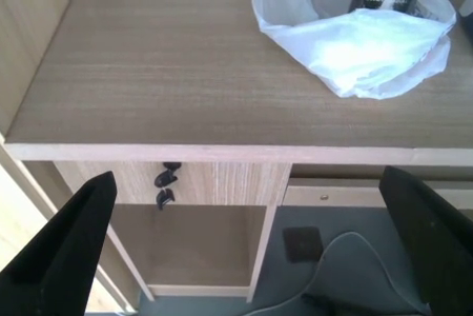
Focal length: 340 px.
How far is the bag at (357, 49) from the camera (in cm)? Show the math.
Actual size ≈ 18.1 cm
Edge pixels: (284, 49), (449, 49)
Apparent size = 449 - 284 = 165 px
Depth = focal length × actual size / apparent size = 340 × 18.1 / 165 = 37.3 cm
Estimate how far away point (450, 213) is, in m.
0.097
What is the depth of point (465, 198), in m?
0.449
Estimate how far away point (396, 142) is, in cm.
35.0
